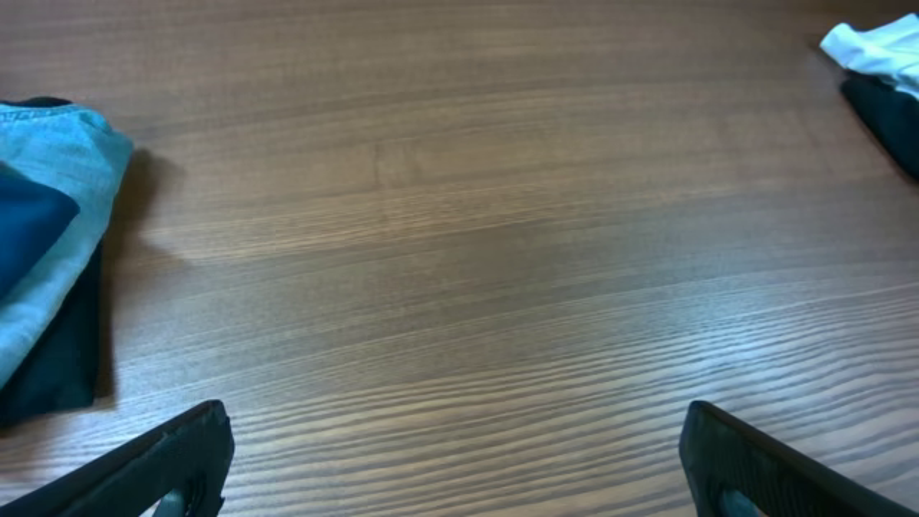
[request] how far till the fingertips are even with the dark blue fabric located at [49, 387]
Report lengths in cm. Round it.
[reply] 16
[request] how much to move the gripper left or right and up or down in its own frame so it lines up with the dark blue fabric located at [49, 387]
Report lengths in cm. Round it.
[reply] left by 26, down by 13
